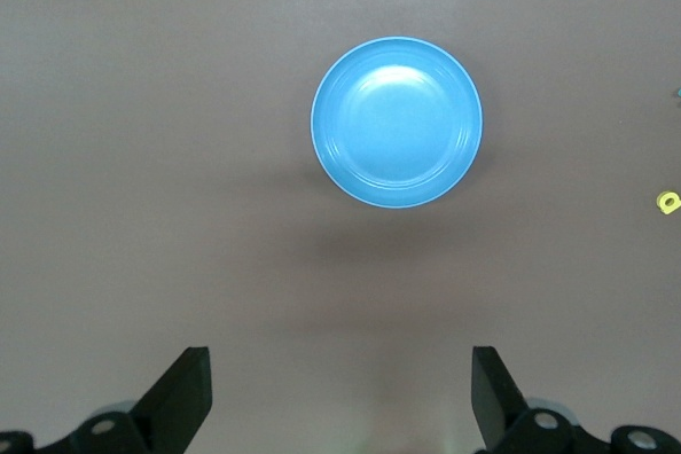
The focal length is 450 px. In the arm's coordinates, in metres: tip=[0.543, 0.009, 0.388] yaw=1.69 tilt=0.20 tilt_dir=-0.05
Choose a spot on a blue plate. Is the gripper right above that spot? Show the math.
Blue plate: at (396, 114)
Where the gripper would land: (371, 149)
Error right in the picture ≈ 0.029 m
Error up in the picture ≈ 0.042 m
Picture right, in the arm's axes = (cos(yaw), sin(yaw)) = (cos(1.69), sin(1.69)) = (-0.119, 0.993)
Picture up, in the arm's axes = (-sin(yaw), cos(yaw)) = (-0.993, -0.119)
Move = error right × picture right + error up × picture up = 0.029 × (-0.119, 0.993) + 0.042 × (-0.993, -0.119) = (-0.045, 0.024) m
New position = tip + move = (0.543, 0.009) + (-0.045, 0.024) = (0.498, 0.033) m
Length of the move = √((-0.045)² + 0.024²) = 0.051 m
Lined up (within 0.02 m)? 0.051 ≥ 0.02, so no
